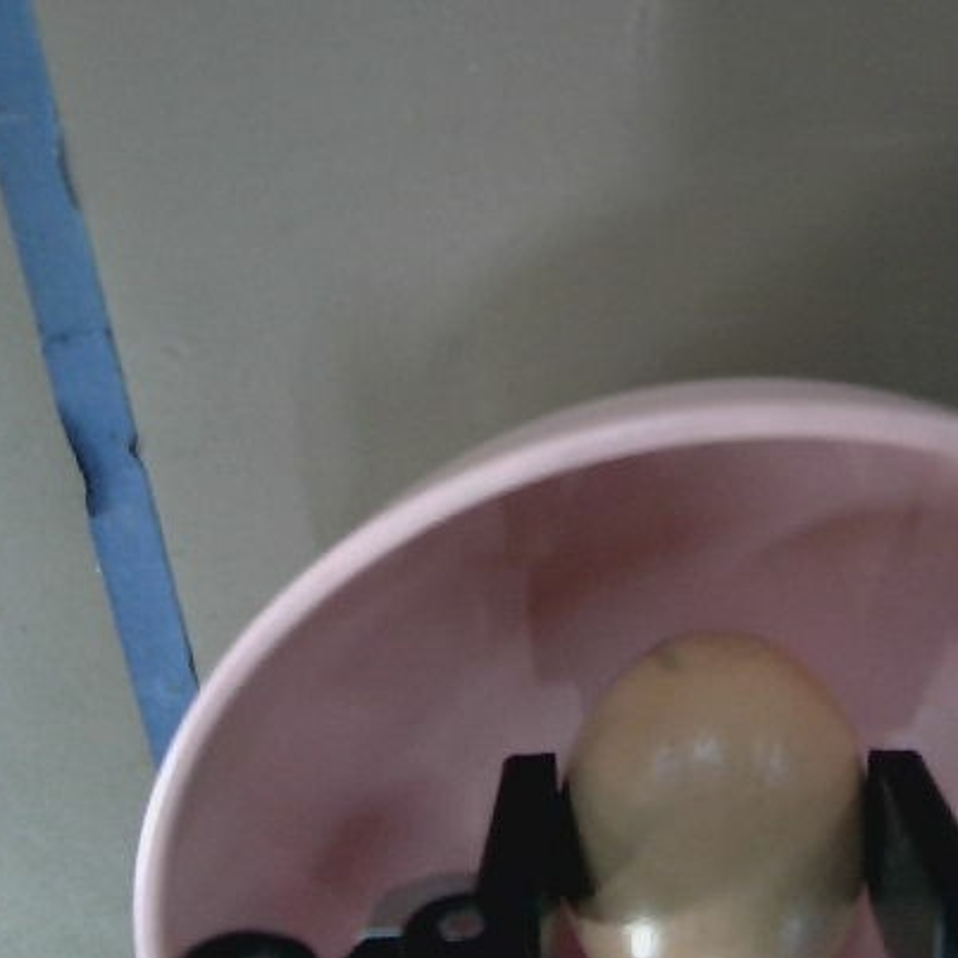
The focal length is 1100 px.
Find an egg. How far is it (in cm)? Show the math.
Pixel: (716, 763)
Opposite edges: (573, 812), (859, 812)
Span in pixels = 859 - 573 = 286 px
True span ~ 3.6 cm
Depth = focal length * true span / span in pixels = 1100 * 3.6 / 286 = 13.8 cm
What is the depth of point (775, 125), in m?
0.142
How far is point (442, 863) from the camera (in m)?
0.160
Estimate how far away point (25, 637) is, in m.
0.167
